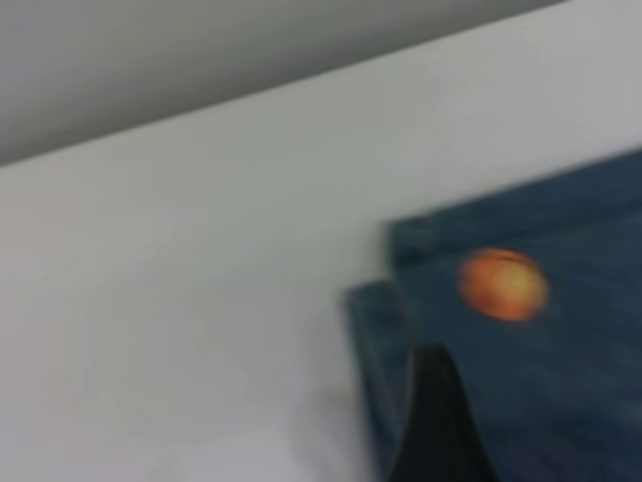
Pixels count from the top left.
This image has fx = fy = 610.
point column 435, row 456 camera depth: 9 cm
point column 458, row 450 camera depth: 9 cm
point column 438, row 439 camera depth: 9 cm
